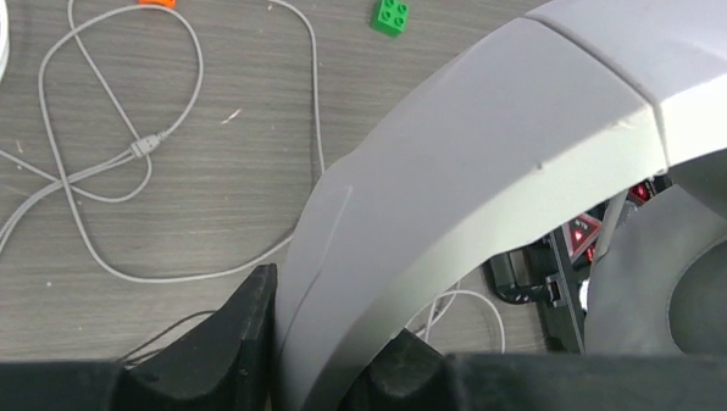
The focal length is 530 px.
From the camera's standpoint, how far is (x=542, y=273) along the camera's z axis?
601 mm

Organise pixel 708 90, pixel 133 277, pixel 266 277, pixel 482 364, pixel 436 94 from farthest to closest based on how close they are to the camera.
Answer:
pixel 133 277 → pixel 266 277 → pixel 436 94 → pixel 708 90 → pixel 482 364

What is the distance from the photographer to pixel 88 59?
451 mm

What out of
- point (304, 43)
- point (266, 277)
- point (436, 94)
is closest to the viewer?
point (436, 94)

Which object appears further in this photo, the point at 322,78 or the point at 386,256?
the point at 322,78

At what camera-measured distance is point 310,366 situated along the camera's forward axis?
85 millimetres

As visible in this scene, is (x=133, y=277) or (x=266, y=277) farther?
(x=133, y=277)

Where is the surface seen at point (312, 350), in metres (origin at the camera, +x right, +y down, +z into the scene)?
(-0.008, 0.024, 0.085)

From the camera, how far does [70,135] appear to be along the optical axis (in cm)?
43.8

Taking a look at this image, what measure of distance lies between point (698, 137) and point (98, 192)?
0.47 m

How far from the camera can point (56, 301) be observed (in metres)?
0.42

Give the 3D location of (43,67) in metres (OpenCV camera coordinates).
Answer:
(-0.279, -0.121, 0.435)

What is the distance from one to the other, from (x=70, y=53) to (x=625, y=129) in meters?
0.50

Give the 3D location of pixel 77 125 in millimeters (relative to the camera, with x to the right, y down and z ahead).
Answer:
(-252, -71, 442)

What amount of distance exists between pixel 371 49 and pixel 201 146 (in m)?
0.22

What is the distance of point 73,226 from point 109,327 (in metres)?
0.09

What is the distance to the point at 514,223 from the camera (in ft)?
0.23

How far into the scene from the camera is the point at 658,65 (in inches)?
2.66

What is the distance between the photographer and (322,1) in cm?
56.0

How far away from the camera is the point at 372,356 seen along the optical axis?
81 mm

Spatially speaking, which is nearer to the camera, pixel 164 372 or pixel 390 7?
pixel 164 372

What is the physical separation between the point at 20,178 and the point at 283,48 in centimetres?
27.5

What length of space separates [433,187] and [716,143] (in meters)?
0.03
